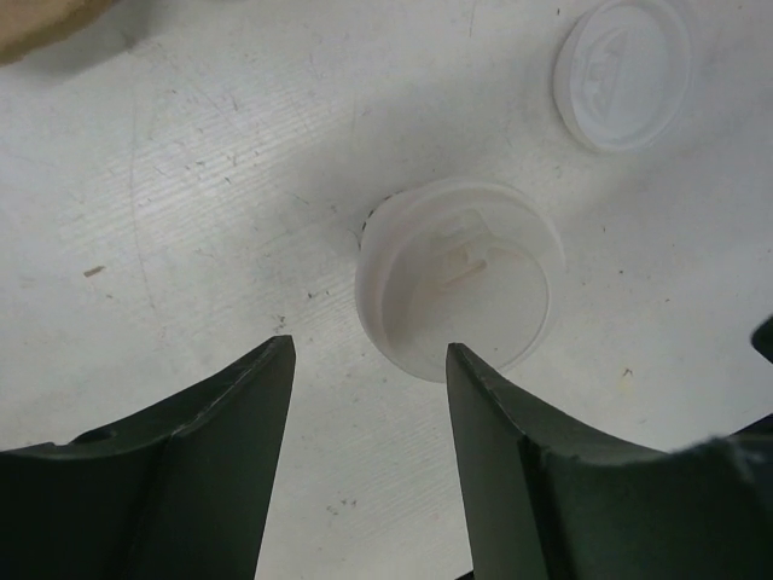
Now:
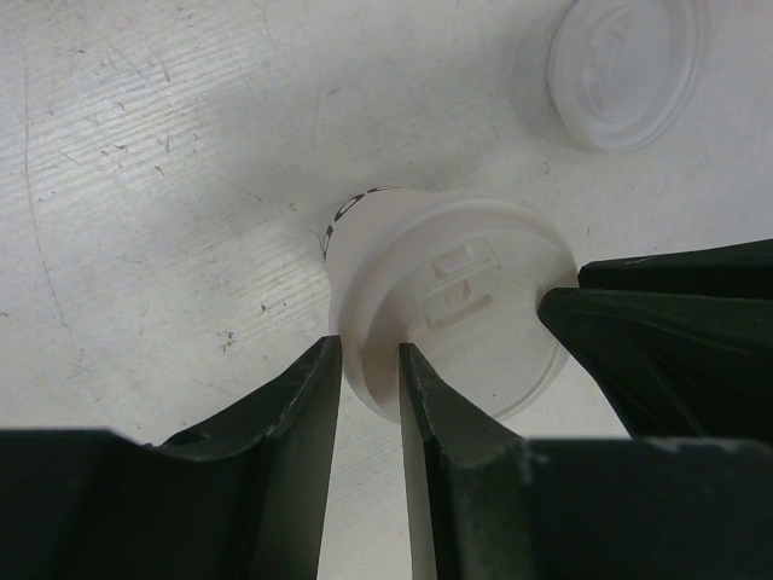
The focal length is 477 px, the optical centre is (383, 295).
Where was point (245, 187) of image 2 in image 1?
[295, 193]
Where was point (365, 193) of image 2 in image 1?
[393, 194]
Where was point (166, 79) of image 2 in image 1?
[234, 109]
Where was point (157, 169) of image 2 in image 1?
[226, 180]
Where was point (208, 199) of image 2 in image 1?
[265, 204]
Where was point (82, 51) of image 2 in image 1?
[175, 91]
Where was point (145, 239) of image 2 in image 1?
[216, 236]
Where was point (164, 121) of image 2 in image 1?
[233, 141]
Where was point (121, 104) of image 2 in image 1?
[201, 129]
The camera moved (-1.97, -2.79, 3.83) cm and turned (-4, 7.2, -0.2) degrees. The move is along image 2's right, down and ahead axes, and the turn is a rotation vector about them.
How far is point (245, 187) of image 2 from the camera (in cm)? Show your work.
Same point in image 1: (295, 193)
Lens distortion: small
With the camera's turn undone = (295, 193) rotated by (4, -7.2, 0.2) degrees = (229, 153)
Parallax in y = 153 - 187 = -34 px
Pixels from centre = 153 - 295 = -142 px
Depth = (focal length * move down - pixels from centre * move ahead) / parallax = (477 * (-2.79) - (-142) * 3.83) / (-34) = (-1330.83 - (-543.86)) / (-34) = -786.97 / (-34) = 23.1 cm
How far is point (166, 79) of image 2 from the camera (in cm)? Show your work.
Same point in image 1: (234, 109)
Lens distortion: small
With the camera's turn undone = (234, 109) rotated by (4, -7.2, 0.2) degrees = (160, 58)
Parallax in y = 58 - 79 = -21 px
Pixels from centre = 58 - 295 = -237 px
Depth = (focal length * move down - pixels from centre * move ahead) / parallax = (477 * (-2.79) - (-237) * 3.83) / (-21) = (-1330.83 - (-907.71)) / (-21) = -423.12 / (-21) = 20.1 cm
